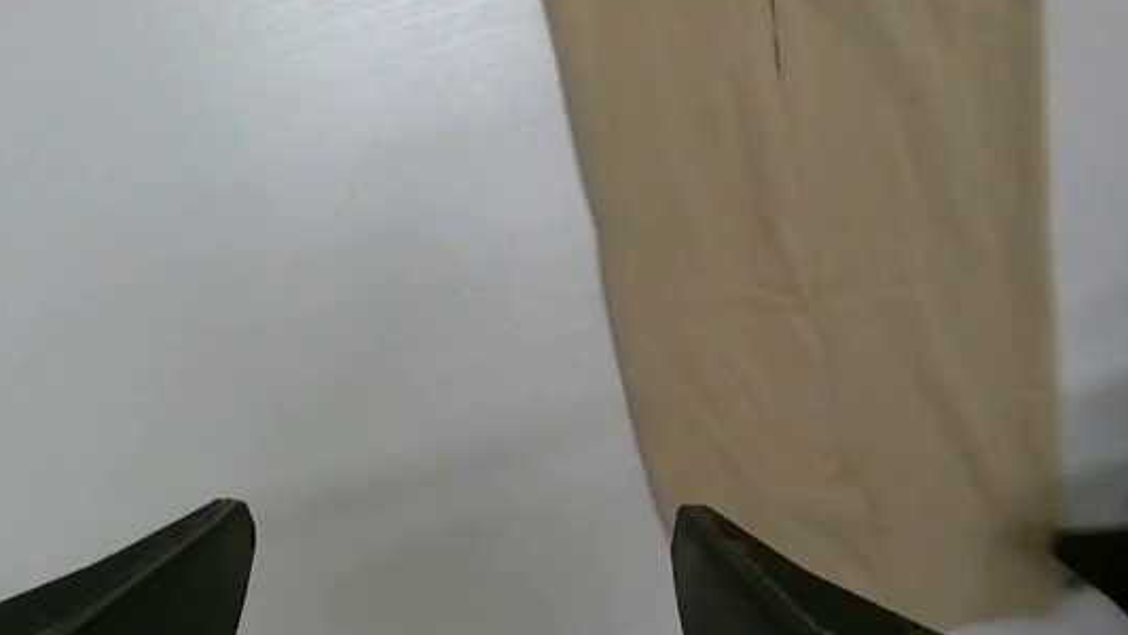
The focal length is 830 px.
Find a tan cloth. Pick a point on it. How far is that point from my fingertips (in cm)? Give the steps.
Where the fingertips would meet: at (457, 521), depth ≈ 14.9 cm
Tan cloth: at (807, 89), depth ≈ 36.9 cm
Ahead = object depth − fingertip depth = 36.9 − 14.9 = 22.0 cm
Right of the fingertips ≈ 14.8 cm
Down from the fingertips ≈ -16.8 cm
Total distance = √(ahead² + right² + down²) = √(22.0² + 14.8² + (-16.8)²) = 31.4 cm
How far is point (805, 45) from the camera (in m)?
0.364
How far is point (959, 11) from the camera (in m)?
0.365
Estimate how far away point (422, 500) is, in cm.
40.7
